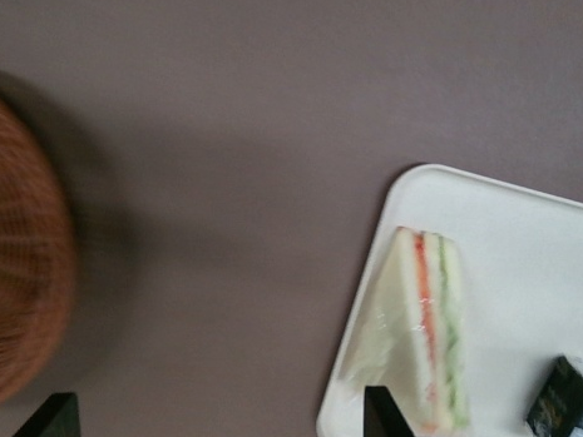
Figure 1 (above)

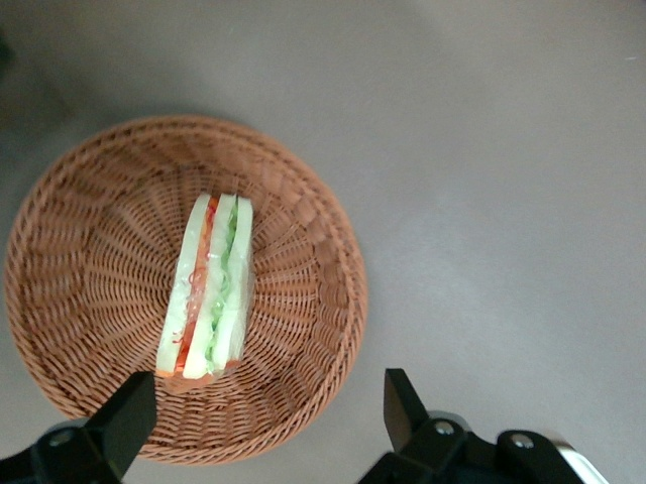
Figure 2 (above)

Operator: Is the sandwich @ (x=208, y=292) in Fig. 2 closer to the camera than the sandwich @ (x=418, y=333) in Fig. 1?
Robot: yes
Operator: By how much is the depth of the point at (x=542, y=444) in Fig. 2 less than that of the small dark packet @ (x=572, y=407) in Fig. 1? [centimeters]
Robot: 29.5
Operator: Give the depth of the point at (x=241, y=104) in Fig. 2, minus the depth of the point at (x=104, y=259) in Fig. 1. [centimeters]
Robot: -5.9
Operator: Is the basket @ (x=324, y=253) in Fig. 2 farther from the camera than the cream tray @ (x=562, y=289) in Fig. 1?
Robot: no
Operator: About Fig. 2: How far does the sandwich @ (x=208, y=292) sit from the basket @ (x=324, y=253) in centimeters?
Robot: 10.7
